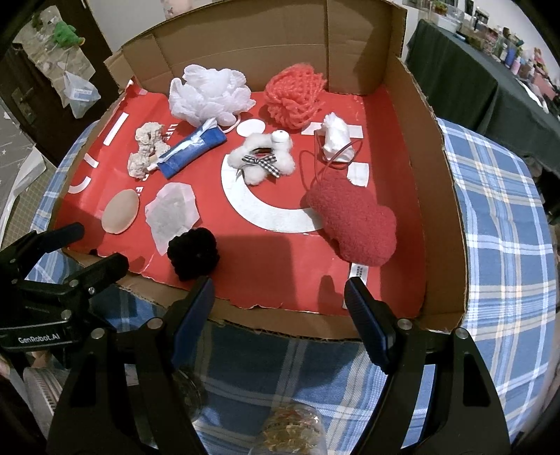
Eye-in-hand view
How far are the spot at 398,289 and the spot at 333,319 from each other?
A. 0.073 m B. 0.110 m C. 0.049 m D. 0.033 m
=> C.
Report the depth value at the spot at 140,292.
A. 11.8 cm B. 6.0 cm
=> A.
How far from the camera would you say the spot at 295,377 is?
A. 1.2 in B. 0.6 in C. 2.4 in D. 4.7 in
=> D.
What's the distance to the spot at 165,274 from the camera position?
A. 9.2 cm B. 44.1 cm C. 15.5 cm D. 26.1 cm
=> C.
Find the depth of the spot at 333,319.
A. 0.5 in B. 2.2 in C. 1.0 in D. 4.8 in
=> D.
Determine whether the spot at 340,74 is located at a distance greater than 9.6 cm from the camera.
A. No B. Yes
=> B.
